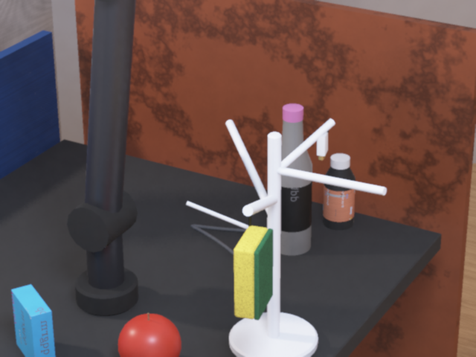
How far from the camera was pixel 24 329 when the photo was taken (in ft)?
5.688

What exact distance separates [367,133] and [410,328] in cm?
35.8

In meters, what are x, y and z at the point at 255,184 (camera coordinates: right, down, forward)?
(0.023, 0.008, 1.736)

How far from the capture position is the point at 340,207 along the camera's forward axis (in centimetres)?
204.7

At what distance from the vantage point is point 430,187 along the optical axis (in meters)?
2.117

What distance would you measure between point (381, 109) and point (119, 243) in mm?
521

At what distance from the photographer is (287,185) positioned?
6.377 ft

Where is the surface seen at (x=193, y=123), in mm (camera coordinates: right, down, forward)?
(-77, -97, 2306)

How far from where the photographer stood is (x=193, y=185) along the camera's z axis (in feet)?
7.238

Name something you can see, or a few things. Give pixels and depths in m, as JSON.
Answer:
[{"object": "box", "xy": [33, 323], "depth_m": 1.695}, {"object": "bottle", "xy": [339, 196], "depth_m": 2.038}]

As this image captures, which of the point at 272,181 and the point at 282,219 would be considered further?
the point at 282,219

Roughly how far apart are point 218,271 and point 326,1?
7.416ft

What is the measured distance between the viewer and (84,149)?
233.3 centimetres

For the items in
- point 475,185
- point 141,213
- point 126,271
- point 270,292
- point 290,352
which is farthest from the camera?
point 475,185

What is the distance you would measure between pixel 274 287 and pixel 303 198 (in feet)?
0.838

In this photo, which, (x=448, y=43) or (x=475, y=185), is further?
(x=475, y=185)

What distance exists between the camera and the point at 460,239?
6.980 ft

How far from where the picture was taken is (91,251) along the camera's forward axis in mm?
1809
